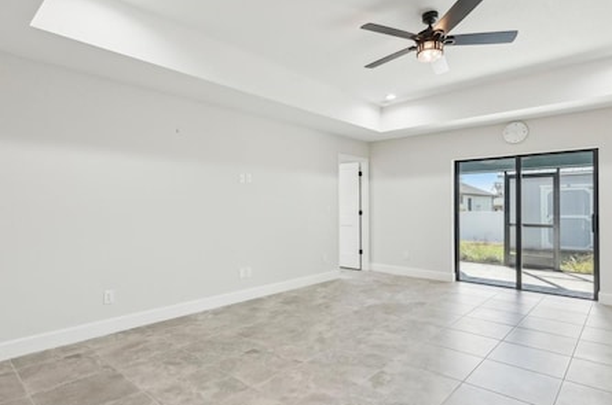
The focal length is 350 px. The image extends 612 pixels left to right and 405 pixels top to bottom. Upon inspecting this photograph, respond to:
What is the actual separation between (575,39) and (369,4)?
2.29 meters

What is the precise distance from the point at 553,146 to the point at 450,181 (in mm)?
1526

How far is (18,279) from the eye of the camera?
10.1 ft

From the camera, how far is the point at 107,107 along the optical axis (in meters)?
3.64

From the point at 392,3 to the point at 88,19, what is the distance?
250cm

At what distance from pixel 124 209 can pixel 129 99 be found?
1.18m

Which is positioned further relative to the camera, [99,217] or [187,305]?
[187,305]

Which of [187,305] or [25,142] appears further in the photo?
[187,305]

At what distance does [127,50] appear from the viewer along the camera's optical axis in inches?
121

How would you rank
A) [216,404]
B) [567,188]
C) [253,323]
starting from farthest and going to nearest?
[567,188] > [253,323] > [216,404]

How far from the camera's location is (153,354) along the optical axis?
309 centimetres

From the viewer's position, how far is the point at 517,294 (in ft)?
16.7

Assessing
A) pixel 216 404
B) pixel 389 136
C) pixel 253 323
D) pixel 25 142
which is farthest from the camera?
pixel 389 136

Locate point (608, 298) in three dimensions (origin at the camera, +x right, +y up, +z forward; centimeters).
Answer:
(396, -126, 461)

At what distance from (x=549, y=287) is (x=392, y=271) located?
2.46 metres

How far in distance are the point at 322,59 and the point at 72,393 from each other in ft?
12.8

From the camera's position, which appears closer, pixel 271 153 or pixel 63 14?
pixel 63 14

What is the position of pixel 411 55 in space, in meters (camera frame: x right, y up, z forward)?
(1.21, 1.67, 4.01)

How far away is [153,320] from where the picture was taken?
12.8 ft

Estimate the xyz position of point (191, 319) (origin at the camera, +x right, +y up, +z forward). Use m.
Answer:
(-1.30, -1.33, 4.03)

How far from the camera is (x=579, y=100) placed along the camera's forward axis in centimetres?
429

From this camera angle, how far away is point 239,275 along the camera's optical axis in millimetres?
4782

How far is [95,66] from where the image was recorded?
3311mm
